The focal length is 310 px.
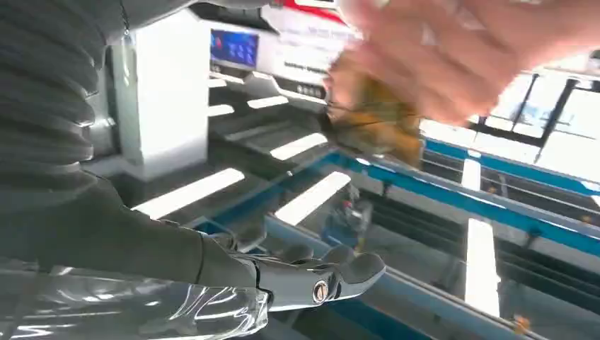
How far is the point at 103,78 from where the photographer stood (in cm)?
322.9

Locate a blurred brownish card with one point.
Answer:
[375, 121]

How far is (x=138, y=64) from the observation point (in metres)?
2.892
